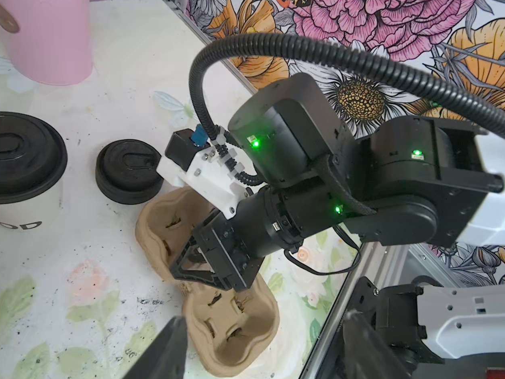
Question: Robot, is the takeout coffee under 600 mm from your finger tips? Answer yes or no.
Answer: Yes

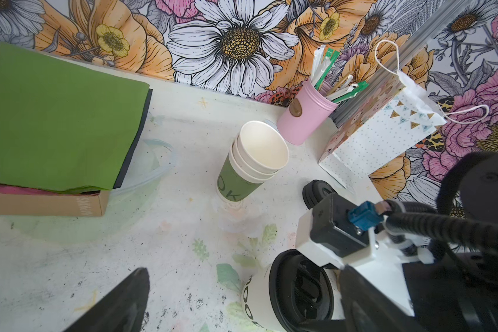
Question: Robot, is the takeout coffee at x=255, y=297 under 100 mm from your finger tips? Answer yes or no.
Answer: No

